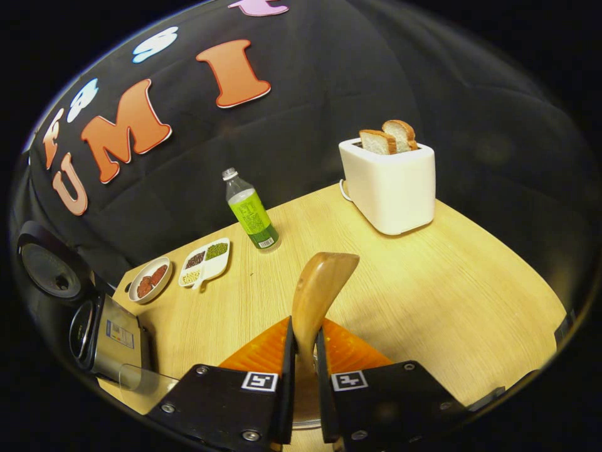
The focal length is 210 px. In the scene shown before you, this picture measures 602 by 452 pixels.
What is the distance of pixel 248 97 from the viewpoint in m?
0.434

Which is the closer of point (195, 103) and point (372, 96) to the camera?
point (195, 103)

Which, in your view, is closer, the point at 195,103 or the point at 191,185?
the point at 195,103

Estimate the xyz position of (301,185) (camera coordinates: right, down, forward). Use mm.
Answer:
(1, -143, 613)

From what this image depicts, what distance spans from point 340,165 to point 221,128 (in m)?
0.379

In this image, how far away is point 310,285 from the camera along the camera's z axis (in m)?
0.101

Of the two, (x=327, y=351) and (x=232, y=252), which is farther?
(x=232, y=252)

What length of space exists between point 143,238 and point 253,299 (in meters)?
0.610

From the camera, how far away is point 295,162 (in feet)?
1.868

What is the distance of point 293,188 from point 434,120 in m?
0.547

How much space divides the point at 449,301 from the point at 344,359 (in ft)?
0.670

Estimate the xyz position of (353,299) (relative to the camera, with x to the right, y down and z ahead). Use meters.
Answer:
(0.073, 0.115, 0.254)

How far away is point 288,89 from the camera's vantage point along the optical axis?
0.438 m

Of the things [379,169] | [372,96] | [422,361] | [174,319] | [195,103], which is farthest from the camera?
[372,96]

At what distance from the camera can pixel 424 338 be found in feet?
0.539

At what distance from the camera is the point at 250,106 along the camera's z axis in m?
0.450

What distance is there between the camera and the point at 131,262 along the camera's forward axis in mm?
650

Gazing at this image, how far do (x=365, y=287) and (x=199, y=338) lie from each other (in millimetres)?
295

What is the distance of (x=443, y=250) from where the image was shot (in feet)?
0.860

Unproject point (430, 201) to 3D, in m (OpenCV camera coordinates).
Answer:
(0.217, -0.049, 0.285)

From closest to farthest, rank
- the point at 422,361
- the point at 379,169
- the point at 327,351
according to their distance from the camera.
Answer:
the point at 327,351
the point at 422,361
the point at 379,169

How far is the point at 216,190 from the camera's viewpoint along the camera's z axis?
1.877ft

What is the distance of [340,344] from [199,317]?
0.325 metres
